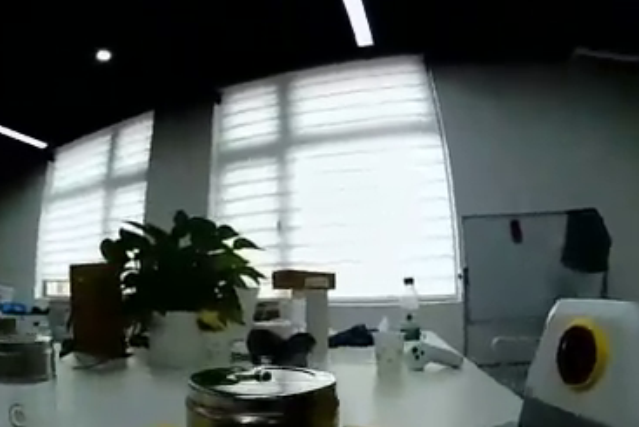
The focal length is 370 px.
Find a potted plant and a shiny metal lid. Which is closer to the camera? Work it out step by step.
Potted plant: pixel (181, 274), depth ≈ 81.9 cm
Shiny metal lid: pixel (256, 420), depth ≈ 8.5 cm
Depths: 8.5 < 81.9
Closer: shiny metal lid
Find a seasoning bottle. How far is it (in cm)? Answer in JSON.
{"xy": [16, 361], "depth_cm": 17.2}
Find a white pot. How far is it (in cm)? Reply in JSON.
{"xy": [174, 333], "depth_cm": 77.6}
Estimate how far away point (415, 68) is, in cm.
222.8
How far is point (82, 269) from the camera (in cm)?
92.1
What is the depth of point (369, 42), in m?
1.99
